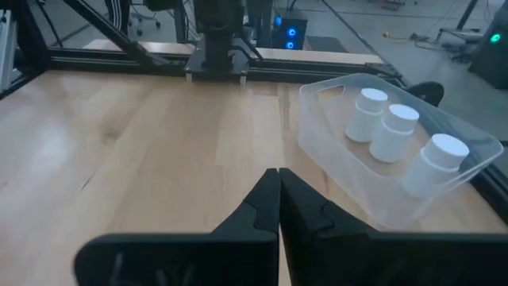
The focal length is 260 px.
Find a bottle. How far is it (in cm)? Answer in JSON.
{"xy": [371, 98], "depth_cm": 34.2}
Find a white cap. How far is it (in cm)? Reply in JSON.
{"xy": [445, 150], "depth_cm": 26.8}
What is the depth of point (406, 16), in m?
4.21
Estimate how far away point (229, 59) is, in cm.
51.3
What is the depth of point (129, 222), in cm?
26.8
